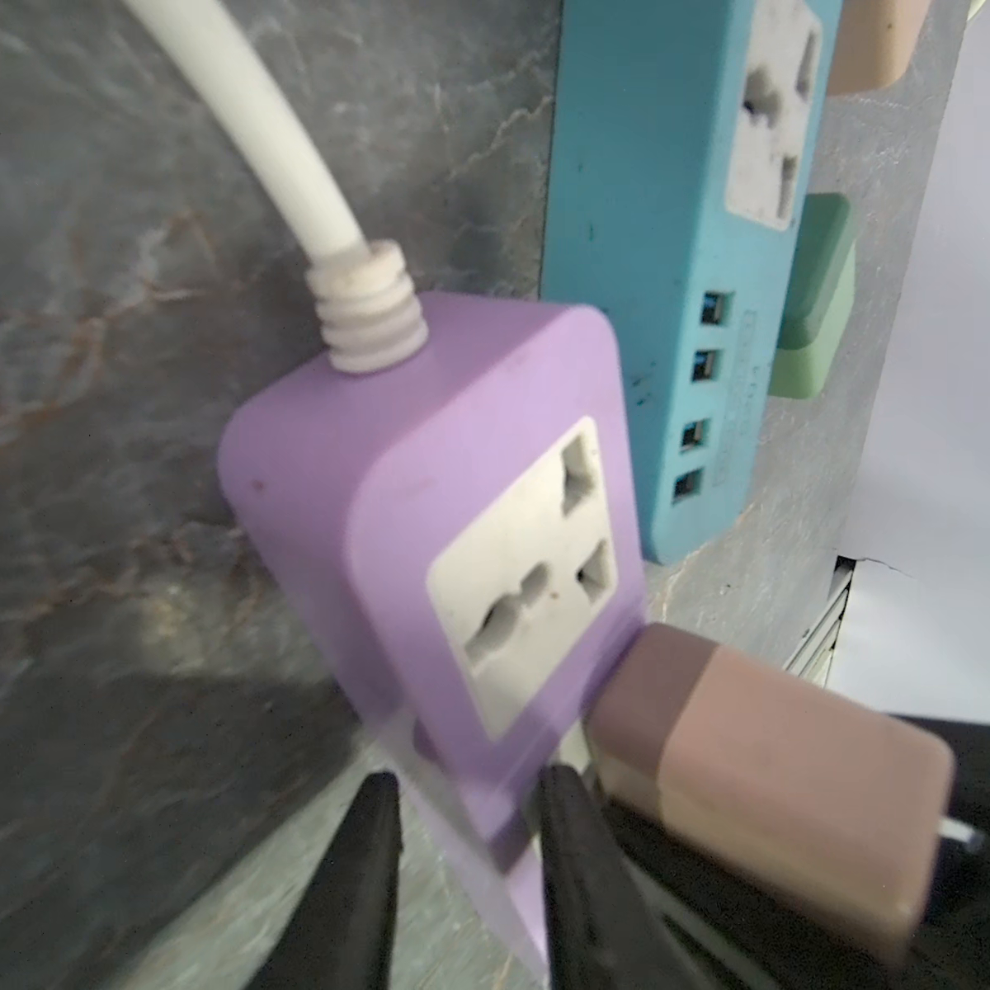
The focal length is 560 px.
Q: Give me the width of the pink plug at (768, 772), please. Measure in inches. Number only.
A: 1.2
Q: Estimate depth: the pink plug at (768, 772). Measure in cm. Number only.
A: 8.0
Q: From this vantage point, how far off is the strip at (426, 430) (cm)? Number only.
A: 5.8
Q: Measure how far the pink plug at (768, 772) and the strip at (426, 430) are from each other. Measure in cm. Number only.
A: 6.9
